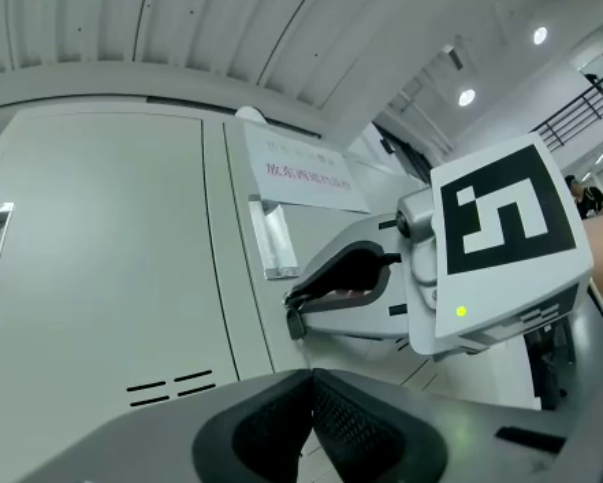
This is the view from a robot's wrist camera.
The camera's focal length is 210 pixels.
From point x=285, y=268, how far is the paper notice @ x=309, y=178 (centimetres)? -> 17.2
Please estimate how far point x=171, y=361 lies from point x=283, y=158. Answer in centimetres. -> 30.3
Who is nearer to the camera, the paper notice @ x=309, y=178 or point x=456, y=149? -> paper notice @ x=309, y=178
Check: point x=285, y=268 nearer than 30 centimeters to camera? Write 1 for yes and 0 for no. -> 1
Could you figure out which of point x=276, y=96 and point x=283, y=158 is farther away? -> point x=276, y=96
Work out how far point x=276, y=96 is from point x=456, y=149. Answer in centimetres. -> 638.7
